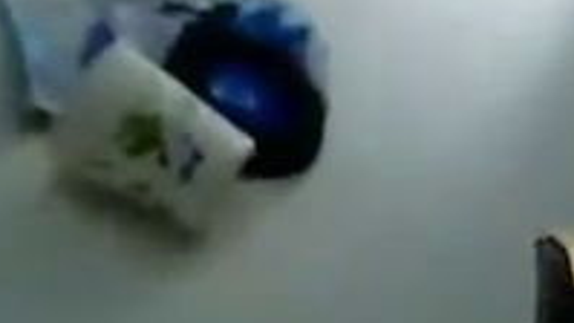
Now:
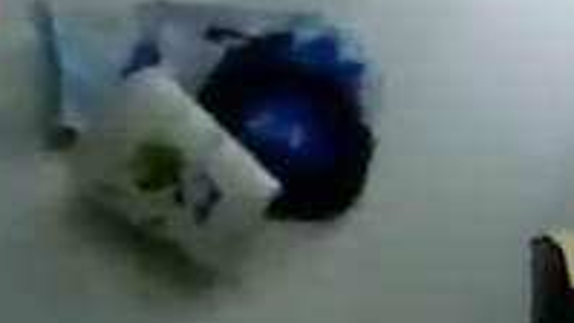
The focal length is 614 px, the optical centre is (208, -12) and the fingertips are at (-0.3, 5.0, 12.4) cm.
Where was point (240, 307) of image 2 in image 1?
[222, 266]
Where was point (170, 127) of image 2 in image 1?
[146, 96]
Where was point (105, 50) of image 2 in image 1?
[61, 34]
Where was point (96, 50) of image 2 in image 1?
[54, 35]
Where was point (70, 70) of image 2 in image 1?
[32, 56]
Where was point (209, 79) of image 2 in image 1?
[170, 52]
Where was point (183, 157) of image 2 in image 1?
[162, 122]
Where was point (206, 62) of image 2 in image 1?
[164, 36]
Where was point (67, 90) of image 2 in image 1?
[32, 75]
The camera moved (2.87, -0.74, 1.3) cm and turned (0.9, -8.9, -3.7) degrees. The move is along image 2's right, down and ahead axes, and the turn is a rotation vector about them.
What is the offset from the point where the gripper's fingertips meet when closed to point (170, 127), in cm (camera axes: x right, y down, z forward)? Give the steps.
In image 1: (146, 96)
Lens distortion: small
With the camera's turn undone = (146, 96) rotated by (-0.9, 8.9, 3.7) degrees = (234, 104)
Shift in x = 234 − 170 = 64 px
Pixels from centre = 234 − 208 = 26 px
Depth = (focal length × move right − pixels from centre × move ahead) / shift = (614 × 2.87 − 26 × 1.3) / 64 = (1762.18 − 33.8) / 64 = 1728.38 / 64 = 27.0 cm
Right of the camera = (x − centre x) × depth / focal length = (170 − 208) × 27.0 / 614 = -1.7 cm
Down from the camera = (y − centre y) × depth / focal length = (127 − (-12)) × 27.0 / 614 = 6.1 cm
Offset = (right, down, depth) − fingertips = (-1.7, 6.1, 27.0) − (-0.3, 5.0, 12.4) = (-1.4, 1.1, 14.6) cm
Between the fingers? no
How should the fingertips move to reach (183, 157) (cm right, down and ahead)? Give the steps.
In image 1: (162, 122)
Lens distortion: small
With the camera's turn undone = (162, 122) rotated by (-0.9, 8.9, 3.7) degrees = (249, 132)
Shift in x = 249 − 183 = 66 px
Pixels from centre = 249 − 208 = 41 px
Depth = (focal length × move right − pixels from centre × move ahead) / shift = (614 × 2.87 − 41 × 1.3) / 66 = (1762.18 − 53.3) / 66 = 1708.88 / 66 = 25.9 cm
Right of the camera ≈ -1.1 cm
Down from the camera ≈ 7.3 cm
Offset = (right, down, depth) − fingertips = (-1.1, 7.3, 25.9) − (-0.3, 5.0, 12.4) = (-0.8, 2.3, 13.5) cm
Between the fingers? no
